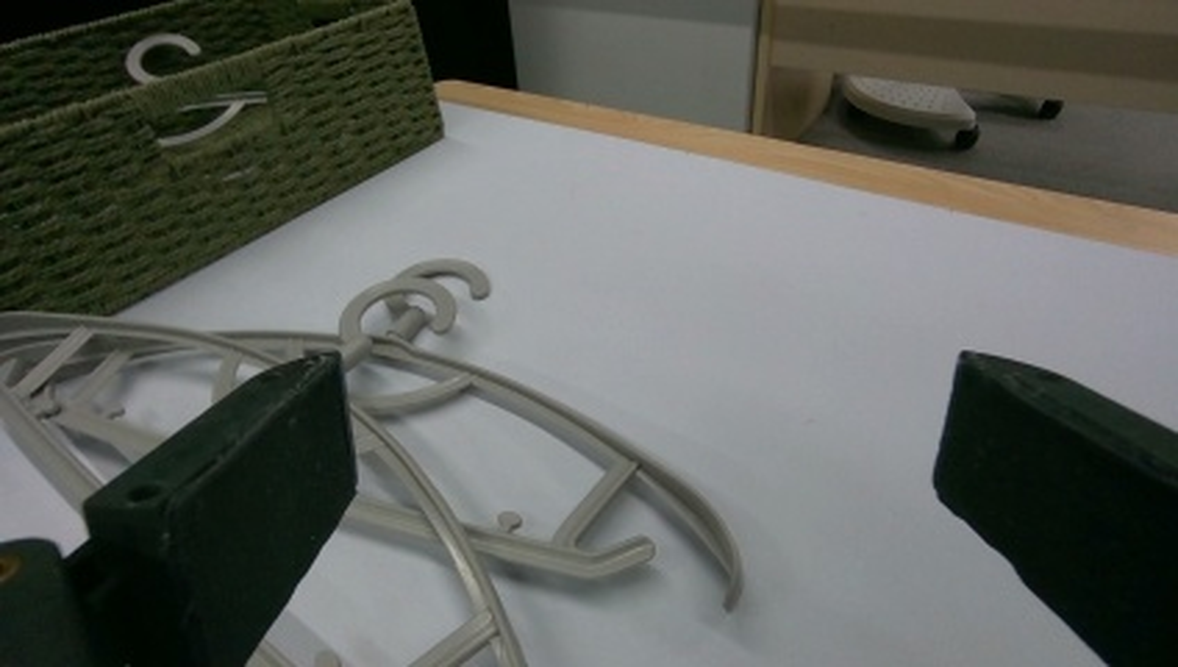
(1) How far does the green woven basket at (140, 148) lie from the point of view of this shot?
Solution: 15.0in
